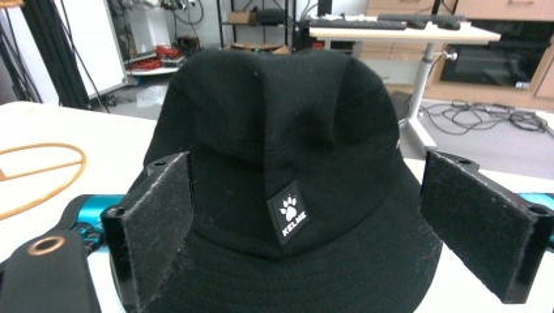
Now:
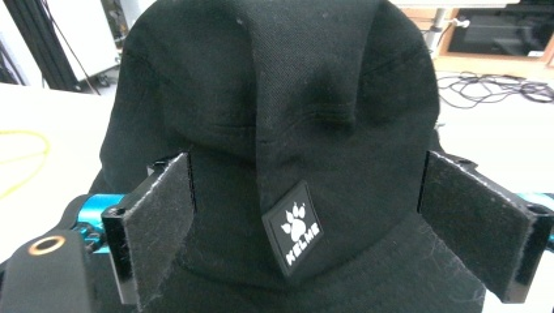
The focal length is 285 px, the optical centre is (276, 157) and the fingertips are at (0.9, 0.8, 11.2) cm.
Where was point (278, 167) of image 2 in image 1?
[278, 168]
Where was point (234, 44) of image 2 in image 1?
[250, 87]
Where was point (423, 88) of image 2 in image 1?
[385, 117]
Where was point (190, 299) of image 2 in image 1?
[209, 262]
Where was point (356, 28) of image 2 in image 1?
[331, 78]
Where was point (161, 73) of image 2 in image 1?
[195, 103]
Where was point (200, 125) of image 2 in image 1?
[223, 140]
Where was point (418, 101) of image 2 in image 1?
[382, 126]
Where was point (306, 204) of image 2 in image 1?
[297, 196]
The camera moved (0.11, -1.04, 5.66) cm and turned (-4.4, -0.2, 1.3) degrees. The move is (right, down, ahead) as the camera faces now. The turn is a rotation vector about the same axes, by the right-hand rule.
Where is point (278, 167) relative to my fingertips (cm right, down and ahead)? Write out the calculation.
In image 1: (278, 168)
Lens distortion: small
Without the rotation = (278, 168) rotated by (4.4, 0.2, -1.3) degrees = (279, 146)
Parallax in y = 146 − 167 = -21 px
Pixels from centre = 146 − 157 = -11 px
Depth = (focal length × move down − pixels from centre × move ahead) / parallax = (285 × (-1.04) − (-11) × 5.66) / (-21) = (-296.4 − (-62.26)) / (-21) = -234.14 / (-21) = 11.1 cm
Right of the camera = (x − centre x) × depth / focal length = (278 − 276) × 11.1 / 285 = 0.1 cm
Down from the camera = (y − centre y) × depth / focal length = (167 − 157) × 11.1 / 285 = 0.4 cm
From the fingertips = (right, down, depth) − fingertips = (0.1, 0.4, 11.1) − (0.9, 0.8, 11.2) = (-0.8, -0.4, -0.1) cm
Is that point where the fingertips would close? yes
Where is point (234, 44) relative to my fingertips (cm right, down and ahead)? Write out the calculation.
In image 1: (250, 87)
Lens distortion: small
Without the rotation = (250, 87) rotated by (4.4, 0.2, -1.3) degrees = (249, 64)
Parallax in y = 64 − 44 = 20 px
Pixels from centre = 64 − 157 = -93 px
Depth = (focal length × move down − pixels from centre × move ahead) / parallax = (285 × (-1.04) − (-93) × 5.66) / 20 = (-296.4 − (-526.38)) / 20 = 229.98 / 20 = 11.5 cm
Right of the camera = (x − centre x) × depth / focal length = (234 − 276) × 11.5 / 285 = -1.7 cm
Down from the camera = (y − centre y) × depth / focal length = (44 − 157) × 11.5 / 285 = -4.6 cm
From the fingertips = (right, down, depth) − fingertips = (-1.7, -4.6, 11.5) − (0.9, 0.8, 11.2) = (-2.6, -5.4, 0.3) cm
Is that point where the fingertips would close? no
